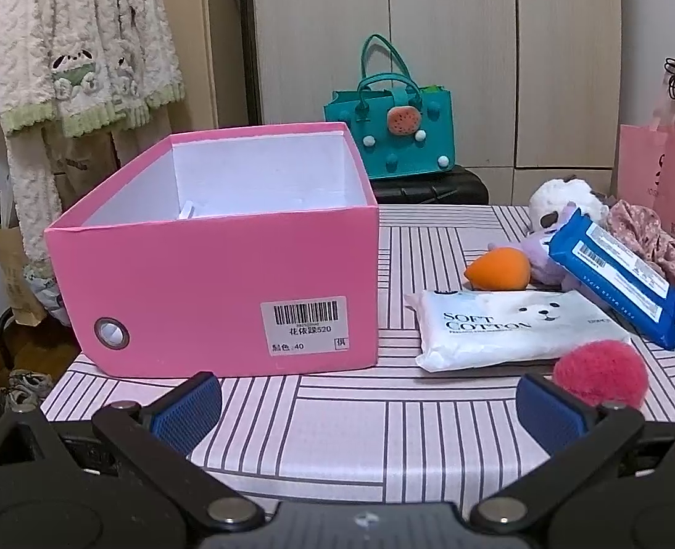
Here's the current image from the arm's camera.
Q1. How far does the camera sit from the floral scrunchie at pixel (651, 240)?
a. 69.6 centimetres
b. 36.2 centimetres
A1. b

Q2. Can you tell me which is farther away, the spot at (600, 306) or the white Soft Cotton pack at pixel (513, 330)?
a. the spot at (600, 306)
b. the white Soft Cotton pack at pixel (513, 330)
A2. a

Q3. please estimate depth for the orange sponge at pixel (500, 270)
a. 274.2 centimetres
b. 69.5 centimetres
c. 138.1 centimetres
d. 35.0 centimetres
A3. d

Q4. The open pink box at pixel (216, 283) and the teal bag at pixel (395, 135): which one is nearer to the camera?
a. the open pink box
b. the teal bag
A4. a

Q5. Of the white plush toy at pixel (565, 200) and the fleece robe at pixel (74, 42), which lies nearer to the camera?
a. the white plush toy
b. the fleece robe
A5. a

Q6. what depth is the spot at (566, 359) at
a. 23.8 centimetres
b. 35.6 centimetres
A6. a

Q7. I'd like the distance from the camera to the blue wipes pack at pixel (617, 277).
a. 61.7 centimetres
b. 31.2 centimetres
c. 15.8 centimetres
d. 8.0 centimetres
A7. b

